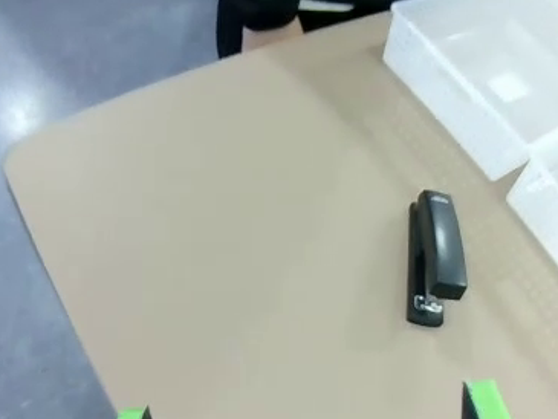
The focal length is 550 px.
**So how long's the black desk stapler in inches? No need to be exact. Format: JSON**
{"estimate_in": 5}

